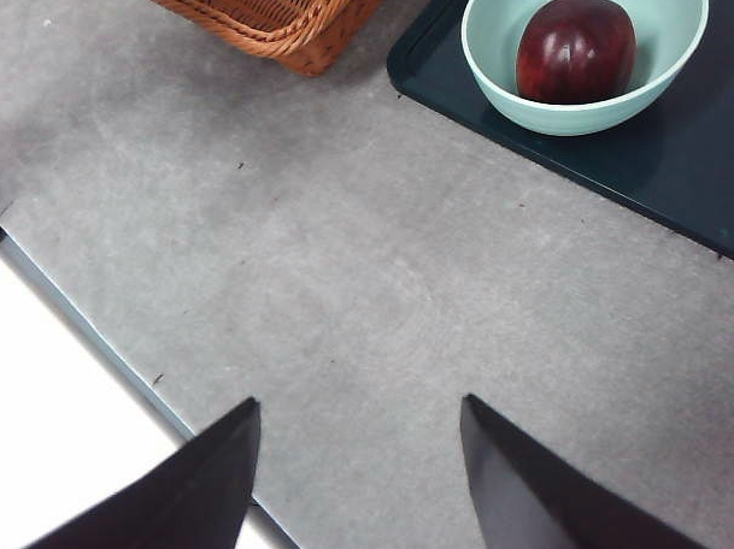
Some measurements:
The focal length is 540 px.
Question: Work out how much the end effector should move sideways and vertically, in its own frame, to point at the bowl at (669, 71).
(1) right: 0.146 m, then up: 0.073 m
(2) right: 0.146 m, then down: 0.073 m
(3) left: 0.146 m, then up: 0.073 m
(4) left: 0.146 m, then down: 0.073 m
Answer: 1

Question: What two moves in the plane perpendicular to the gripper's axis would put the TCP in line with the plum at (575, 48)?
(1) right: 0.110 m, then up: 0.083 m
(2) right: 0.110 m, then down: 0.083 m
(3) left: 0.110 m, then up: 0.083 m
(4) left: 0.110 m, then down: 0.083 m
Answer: 1

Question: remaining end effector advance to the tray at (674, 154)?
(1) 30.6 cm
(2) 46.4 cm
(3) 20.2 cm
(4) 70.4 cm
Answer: 3

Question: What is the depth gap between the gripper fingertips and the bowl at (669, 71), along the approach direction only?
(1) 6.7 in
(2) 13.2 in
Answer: 1

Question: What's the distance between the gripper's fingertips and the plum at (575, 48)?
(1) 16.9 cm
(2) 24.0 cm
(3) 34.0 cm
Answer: 2

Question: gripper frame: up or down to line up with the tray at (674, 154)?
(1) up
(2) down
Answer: 1

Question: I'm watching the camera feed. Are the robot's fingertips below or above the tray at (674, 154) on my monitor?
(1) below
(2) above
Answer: 1

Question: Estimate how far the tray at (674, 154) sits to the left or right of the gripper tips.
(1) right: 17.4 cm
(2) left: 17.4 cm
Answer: 1

